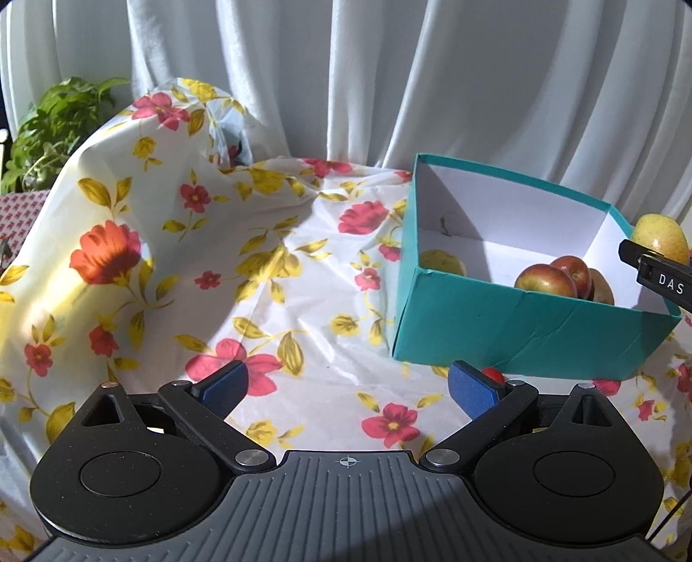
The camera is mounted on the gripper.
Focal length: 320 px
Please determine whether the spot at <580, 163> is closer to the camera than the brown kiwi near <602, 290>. no
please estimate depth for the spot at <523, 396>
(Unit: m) 0.081 m
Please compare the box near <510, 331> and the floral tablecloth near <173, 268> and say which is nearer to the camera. the box
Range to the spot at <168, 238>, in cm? 33.8 cm
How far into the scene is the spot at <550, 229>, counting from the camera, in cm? 37.1 cm
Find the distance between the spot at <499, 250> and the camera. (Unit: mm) 397 mm
